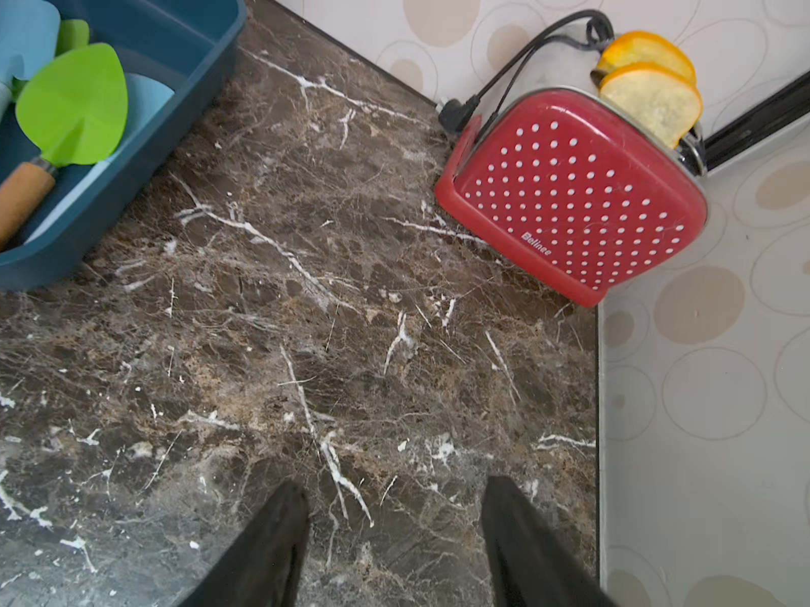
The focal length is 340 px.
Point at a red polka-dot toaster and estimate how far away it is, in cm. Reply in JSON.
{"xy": [568, 190], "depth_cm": 36.2}
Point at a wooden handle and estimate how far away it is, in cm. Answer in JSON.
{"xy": [35, 180], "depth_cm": 27.2}
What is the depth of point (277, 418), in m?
0.303
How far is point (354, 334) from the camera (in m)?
0.355
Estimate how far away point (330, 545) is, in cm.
28.7
